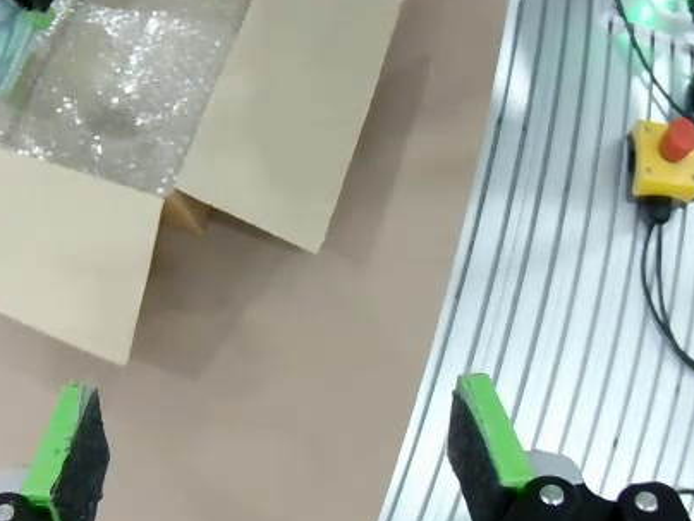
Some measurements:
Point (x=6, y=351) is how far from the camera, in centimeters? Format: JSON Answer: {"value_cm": 48.8}
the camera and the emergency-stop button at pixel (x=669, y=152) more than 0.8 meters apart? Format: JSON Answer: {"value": false}
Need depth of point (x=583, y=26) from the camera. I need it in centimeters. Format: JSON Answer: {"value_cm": 71.4}
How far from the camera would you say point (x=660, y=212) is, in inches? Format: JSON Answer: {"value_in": 24.8}
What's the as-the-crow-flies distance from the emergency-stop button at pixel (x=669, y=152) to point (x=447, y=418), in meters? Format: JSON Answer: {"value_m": 0.360}
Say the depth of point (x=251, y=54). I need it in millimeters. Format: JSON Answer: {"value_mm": 430}
